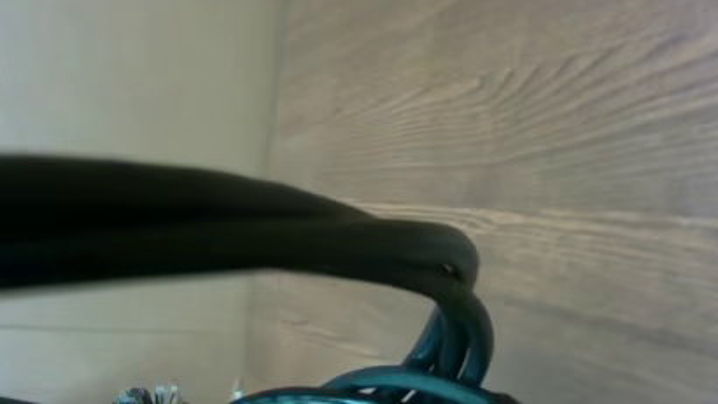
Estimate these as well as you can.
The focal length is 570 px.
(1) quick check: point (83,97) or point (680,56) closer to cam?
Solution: Point (680,56)
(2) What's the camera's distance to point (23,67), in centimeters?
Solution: 74.6 cm
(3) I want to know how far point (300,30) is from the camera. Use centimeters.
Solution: 89.0 cm
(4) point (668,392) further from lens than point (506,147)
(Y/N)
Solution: N
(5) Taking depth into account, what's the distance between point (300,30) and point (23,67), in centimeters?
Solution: 39.8 cm
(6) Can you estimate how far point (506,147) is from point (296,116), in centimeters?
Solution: 43.2 cm
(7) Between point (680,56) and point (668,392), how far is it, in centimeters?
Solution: 21.5 cm
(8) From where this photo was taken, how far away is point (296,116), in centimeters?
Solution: 85.8 cm
